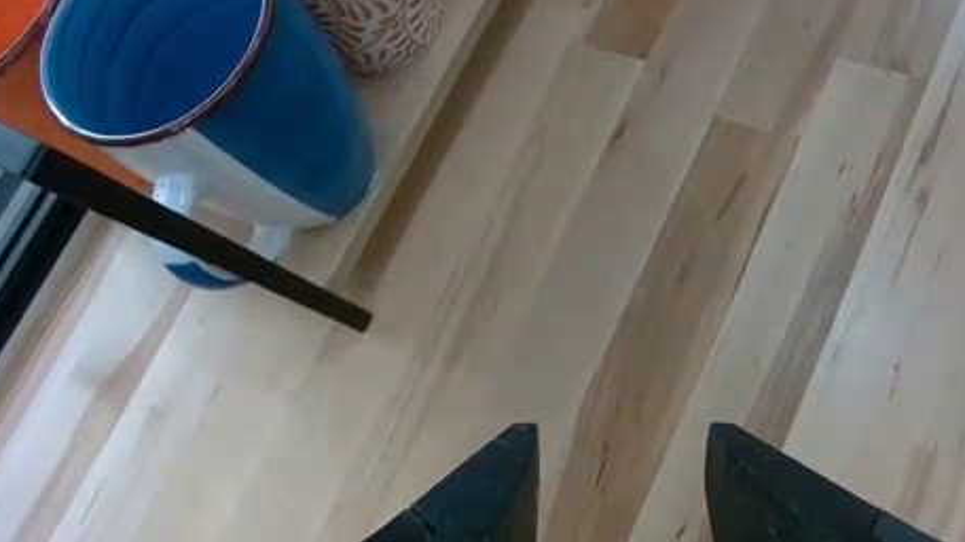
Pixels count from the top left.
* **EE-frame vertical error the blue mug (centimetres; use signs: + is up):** 6.3
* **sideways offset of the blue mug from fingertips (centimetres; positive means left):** 15.6
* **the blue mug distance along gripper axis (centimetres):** 18.3
